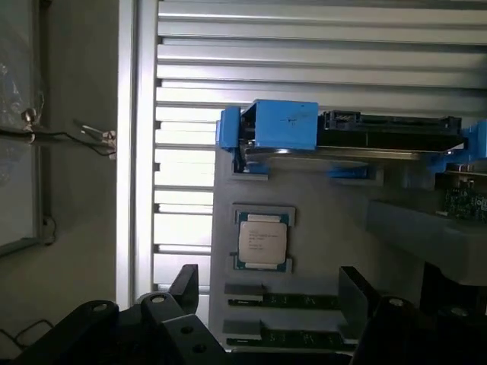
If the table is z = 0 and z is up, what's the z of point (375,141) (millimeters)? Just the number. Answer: 151
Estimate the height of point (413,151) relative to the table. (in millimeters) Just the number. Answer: 150
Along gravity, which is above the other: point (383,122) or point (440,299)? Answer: point (383,122)
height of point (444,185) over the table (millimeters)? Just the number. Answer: 39
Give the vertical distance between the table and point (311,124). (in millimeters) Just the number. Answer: 157
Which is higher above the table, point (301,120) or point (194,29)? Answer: point (301,120)
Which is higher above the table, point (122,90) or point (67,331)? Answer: point (67,331)
